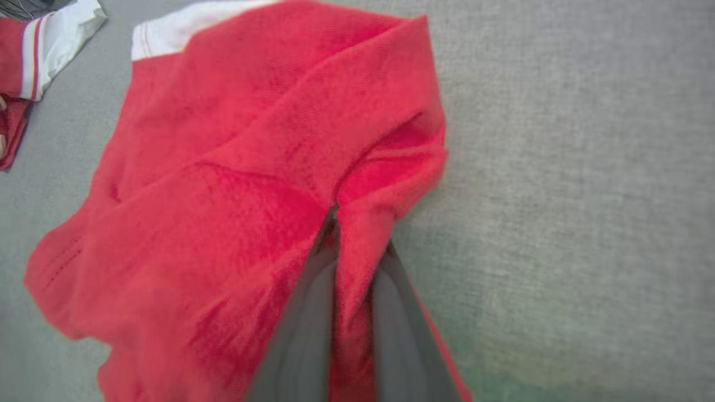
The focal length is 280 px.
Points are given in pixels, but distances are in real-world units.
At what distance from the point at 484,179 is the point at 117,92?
0.903 feet

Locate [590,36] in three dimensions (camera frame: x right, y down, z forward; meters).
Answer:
(0.097, -0.067, 0.108)

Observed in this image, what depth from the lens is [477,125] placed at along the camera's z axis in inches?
4.43

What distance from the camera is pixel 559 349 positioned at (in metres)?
0.088

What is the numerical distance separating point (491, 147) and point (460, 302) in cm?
6.2

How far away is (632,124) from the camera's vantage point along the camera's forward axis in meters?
0.096

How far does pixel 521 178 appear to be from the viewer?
103mm

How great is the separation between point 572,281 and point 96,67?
380mm

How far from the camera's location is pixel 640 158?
0.303 feet

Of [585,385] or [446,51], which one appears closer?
[585,385]

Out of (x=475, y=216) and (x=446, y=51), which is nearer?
(x=475, y=216)

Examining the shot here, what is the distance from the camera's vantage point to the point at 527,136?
0.106 meters

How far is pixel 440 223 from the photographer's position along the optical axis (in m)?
0.108

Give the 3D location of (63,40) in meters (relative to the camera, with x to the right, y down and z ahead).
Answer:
(-0.319, -0.172, 0.277)

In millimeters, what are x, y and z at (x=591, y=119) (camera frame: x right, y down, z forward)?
(89, -30, 100)

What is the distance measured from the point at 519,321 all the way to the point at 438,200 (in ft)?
0.166

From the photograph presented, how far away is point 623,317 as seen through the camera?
8.4 cm

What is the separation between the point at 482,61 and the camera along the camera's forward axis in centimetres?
12.0

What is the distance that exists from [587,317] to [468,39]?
122mm

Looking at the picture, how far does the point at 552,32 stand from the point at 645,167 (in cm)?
6.7

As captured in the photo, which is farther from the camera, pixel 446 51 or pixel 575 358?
pixel 446 51
